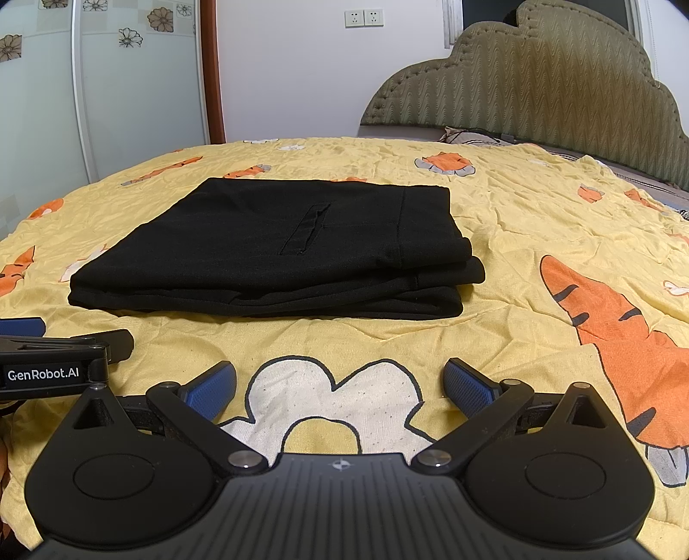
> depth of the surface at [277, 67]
Approximately 124.2 cm.
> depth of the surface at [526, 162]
Approximately 57.2 cm.
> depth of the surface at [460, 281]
Approximately 17.7 cm.
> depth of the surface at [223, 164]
Approximately 56.0 cm.
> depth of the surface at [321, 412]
Approximately 13.0 cm.
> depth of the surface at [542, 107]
Approximately 104.9 cm.
